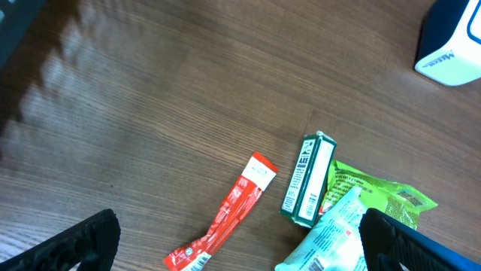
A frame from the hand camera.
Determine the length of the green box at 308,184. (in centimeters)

9.7 cm

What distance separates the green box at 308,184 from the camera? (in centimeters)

25.2 cm

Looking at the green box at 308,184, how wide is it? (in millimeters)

36 mm

